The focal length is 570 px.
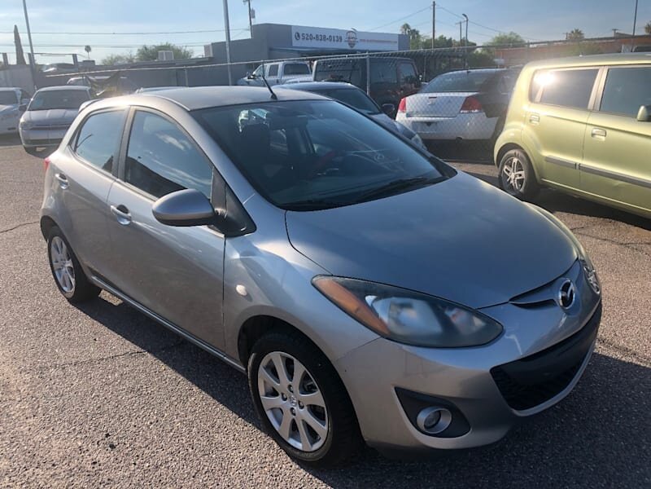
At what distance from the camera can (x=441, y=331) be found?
6.98ft

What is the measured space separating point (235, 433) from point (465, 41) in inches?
3187

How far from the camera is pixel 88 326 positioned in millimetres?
4121

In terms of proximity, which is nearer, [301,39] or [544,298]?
[544,298]

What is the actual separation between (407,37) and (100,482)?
171 feet

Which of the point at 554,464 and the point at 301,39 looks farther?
the point at 301,39

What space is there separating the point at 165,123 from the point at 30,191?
7084mm

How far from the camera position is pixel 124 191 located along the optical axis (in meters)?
3.40

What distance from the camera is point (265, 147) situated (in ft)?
10.2

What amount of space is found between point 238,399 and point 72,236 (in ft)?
6.10

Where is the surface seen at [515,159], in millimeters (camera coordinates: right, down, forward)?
(2323, -1040, 6961)

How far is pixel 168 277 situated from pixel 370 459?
1.40m

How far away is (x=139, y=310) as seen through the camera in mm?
3541

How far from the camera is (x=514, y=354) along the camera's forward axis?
84.1 inches

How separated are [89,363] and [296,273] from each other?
1935mm

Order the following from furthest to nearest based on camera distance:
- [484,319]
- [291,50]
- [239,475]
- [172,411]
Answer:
[291,50] > [172,411] > [239,475] > [484,319]

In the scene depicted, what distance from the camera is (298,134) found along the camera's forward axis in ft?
11.2

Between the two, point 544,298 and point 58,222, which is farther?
point 58,222

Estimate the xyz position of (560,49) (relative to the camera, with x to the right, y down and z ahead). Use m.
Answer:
(9.87, -8.19, 23.94)

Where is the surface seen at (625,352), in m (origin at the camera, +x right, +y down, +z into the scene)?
(1.78, 0.64, 3.38)

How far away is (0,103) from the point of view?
1708 centimetres

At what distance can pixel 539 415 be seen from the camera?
7.55ft

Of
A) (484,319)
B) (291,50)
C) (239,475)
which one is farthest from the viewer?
(291,50)
